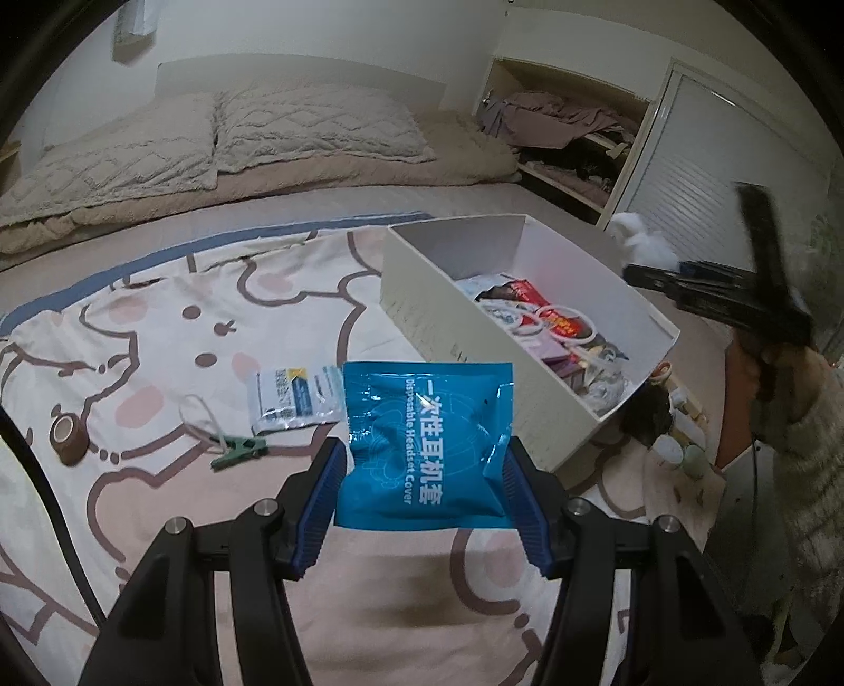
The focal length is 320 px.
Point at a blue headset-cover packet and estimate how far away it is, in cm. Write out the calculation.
Location: (429, 429)
Endpoints: (350, 445), (506, 447)
Span in pixels = √((506 - 350)² + (447 - 445)²) = 156 px
Real span ≈ 5.4 cm
Depth = focal length · real span / span in pixels = 320 · 5.4 / 156 = 11.1 cm
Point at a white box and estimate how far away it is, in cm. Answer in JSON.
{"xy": [420, 263], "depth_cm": 31.3}
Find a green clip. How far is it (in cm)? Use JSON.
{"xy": [241, 448], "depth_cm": 22.8}
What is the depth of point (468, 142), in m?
1.064
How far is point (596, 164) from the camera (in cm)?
104.8
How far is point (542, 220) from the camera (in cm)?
93.4
